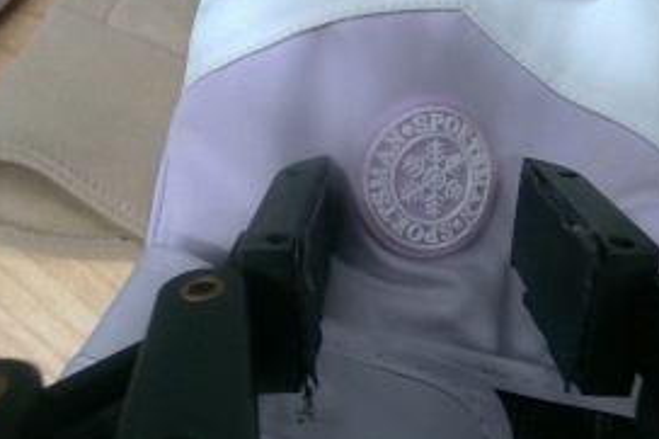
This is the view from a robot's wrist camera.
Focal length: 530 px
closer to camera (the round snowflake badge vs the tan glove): the round snowflake badge
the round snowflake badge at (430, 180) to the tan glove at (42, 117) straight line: 4 inches
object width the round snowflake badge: 1 inch
